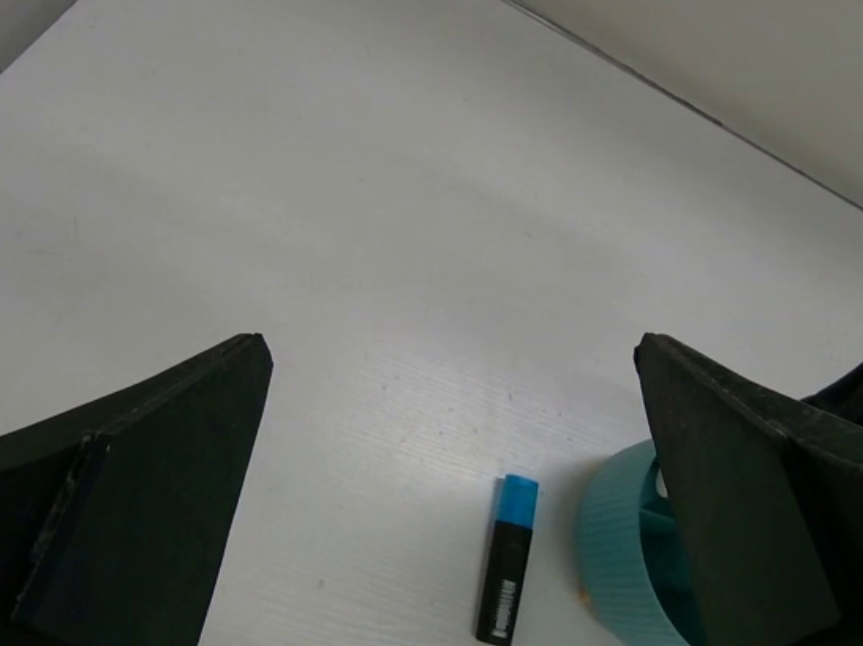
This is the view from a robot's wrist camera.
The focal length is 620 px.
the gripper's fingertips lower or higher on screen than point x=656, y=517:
Higher.
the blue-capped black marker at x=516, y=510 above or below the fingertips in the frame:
Below.
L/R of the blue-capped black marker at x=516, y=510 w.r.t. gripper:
Right.
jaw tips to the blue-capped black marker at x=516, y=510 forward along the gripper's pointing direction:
5.9 centimeters.
